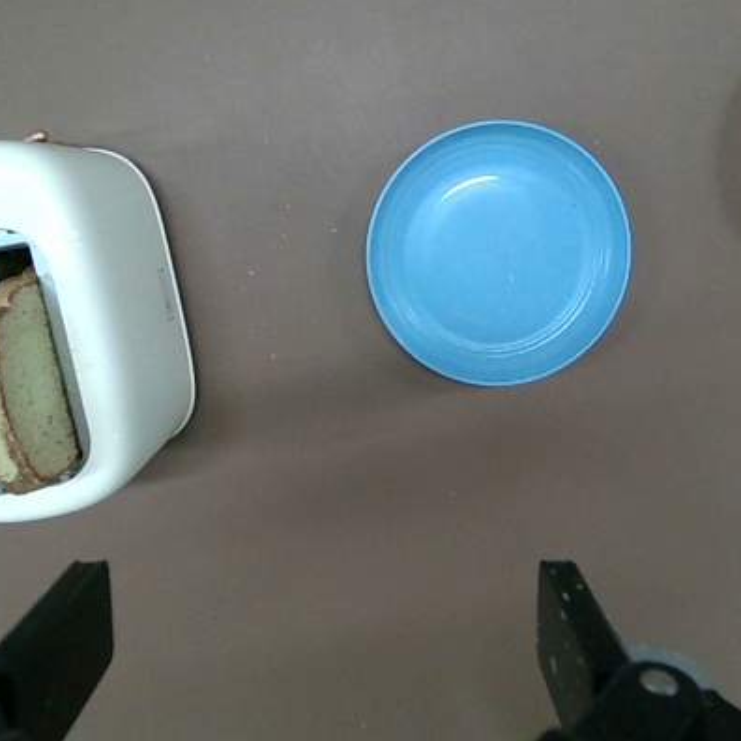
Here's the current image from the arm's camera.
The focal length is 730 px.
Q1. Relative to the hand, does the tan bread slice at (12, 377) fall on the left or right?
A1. left

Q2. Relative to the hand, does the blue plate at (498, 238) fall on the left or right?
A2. right

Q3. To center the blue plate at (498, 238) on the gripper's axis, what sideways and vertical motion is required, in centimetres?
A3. right by 10.6 and up by 7.6

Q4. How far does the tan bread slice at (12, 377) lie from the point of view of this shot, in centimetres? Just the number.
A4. 36.0

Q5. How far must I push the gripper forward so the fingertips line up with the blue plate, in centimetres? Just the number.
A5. 40.4

